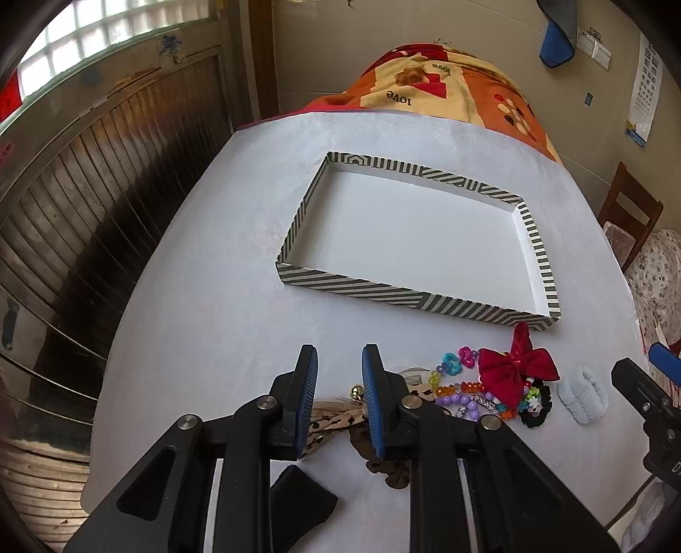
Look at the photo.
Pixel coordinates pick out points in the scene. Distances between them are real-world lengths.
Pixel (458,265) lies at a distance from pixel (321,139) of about 31 cm.
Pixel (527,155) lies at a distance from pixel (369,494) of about 62 cm.
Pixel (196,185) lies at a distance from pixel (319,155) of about 21 cm.
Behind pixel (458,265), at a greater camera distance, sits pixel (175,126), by 7 cm.
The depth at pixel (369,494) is 17 cm.
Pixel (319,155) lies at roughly 40 cm from the camera.
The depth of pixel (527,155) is 39 cm.
